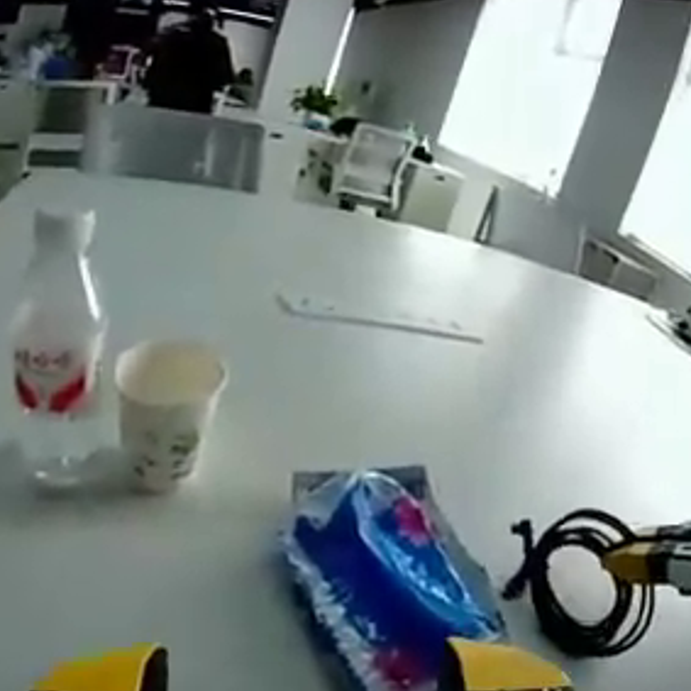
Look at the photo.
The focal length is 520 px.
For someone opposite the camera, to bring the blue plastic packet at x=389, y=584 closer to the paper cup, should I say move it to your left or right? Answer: Right
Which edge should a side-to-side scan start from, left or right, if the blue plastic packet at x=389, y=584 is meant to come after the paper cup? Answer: Left
